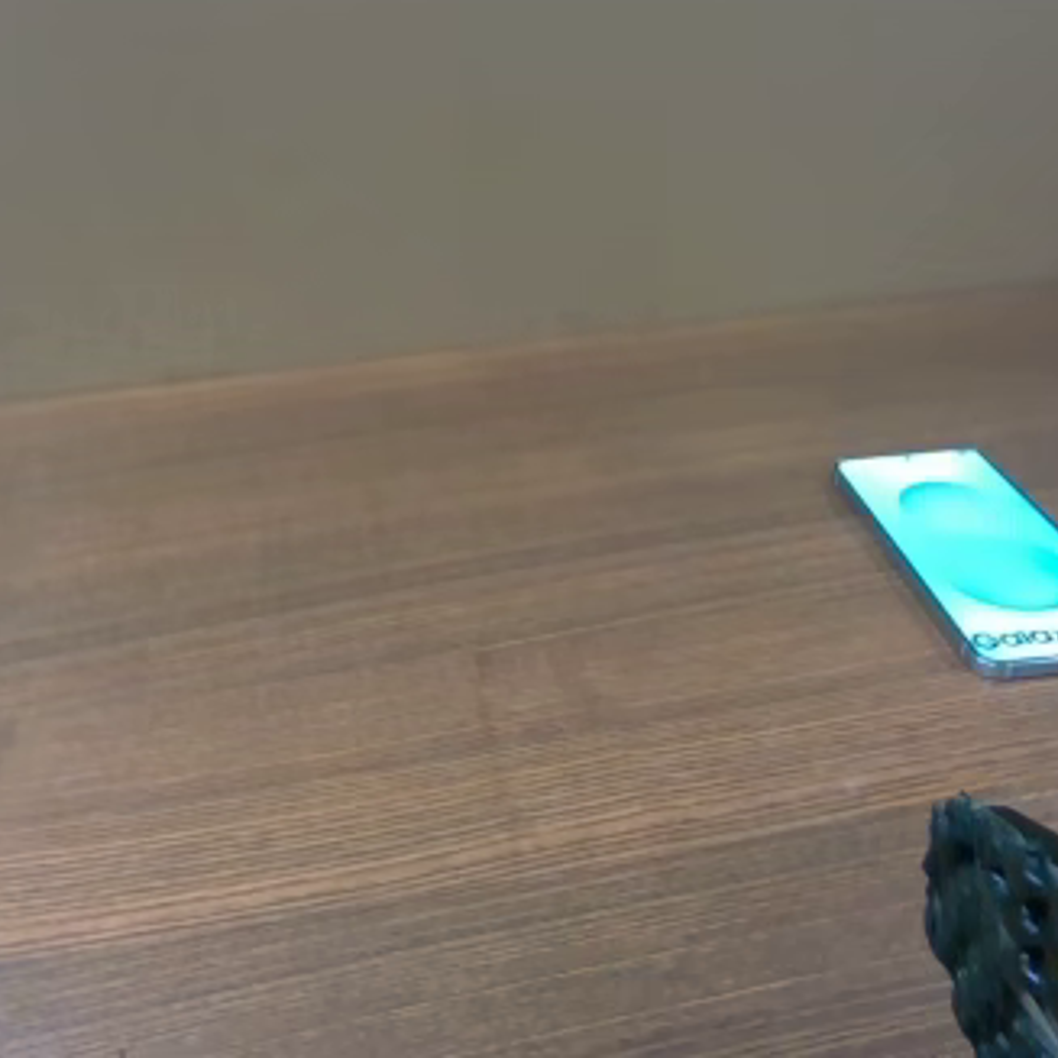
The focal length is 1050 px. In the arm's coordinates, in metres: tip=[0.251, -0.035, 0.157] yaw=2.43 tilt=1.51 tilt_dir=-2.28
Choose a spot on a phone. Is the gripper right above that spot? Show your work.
Phone: pixel (1036, 616)
Where the gripper would land: below the picture
Offset right in the picture: about 0.199 m
Offset up in the picture: about 0.238 m
Picture right, in the arm's axes = (cos(yaw), sin(yaw)) = (cos(2.43), sin(2.43)) = (-0.757, 0.653)
Picture up, in the arm's axes = (-sin(yaw), cos(yaw)) = (-0.653, -0.757)
Move = offset right * picture right + offset up * picture up = 0.199 * (-0.757, 0.653) + 0.238 * (-0.653, -0.757) = (-0.306, -0.050) m
Goal = tip + move = (0.251, -0.035) + (-0.306, -0.050) = (-0.055, -0.085) m
Distance to move = sqrt((-0.306)^2 + (-0.050)^2) = 0.310 m
Lined up (within 0.02 m)? 0.310 >= 0.02, so no
